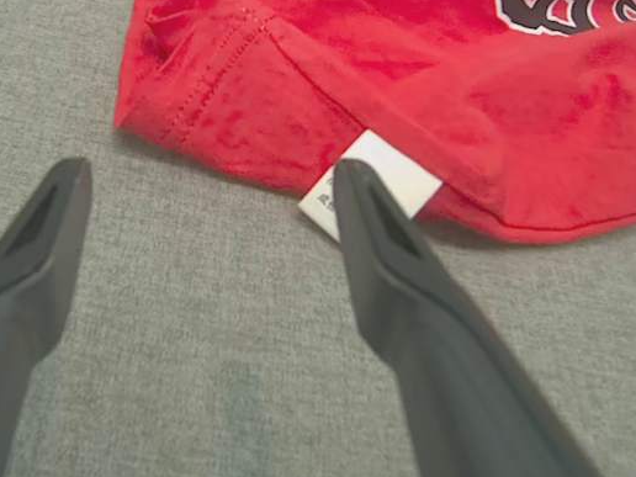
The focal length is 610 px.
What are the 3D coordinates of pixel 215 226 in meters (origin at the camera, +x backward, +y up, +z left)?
(-0.166, 0.003, 0.028)

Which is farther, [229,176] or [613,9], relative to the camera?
[613,9]

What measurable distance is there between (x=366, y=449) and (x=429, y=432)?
0.08 metres

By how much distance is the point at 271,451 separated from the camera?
14.4cm

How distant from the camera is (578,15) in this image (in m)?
0.27

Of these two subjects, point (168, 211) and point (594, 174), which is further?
point (594, 174)

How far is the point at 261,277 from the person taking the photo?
16.3 cm

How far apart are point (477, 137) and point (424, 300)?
0.12m

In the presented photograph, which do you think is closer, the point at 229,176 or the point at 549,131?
the point at 229,176

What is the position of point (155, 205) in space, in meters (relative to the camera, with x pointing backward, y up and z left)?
(-0.162, 0.009, 0.044)

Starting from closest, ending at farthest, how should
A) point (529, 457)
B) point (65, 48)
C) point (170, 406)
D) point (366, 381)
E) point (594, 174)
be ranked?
point (529, 457)
point (170, 406)
point (366, 381)
point (65, 48)
point (594, 174)

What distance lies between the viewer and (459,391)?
0.239ft

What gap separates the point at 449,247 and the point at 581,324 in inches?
1.62

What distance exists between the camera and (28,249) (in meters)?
0.08

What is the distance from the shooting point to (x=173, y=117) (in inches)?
6.41

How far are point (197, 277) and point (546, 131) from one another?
13.3 cm

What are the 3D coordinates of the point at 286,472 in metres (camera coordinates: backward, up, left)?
(-0.143, -0.051, 0.008)

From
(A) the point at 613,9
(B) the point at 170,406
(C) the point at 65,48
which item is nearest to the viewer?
(B) the point at 170,406

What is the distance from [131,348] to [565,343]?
4.68 inches

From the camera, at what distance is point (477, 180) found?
177 mm

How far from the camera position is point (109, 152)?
0.17 meters

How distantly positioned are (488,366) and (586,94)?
18.4 cm

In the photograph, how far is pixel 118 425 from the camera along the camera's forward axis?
13.4 centimetres
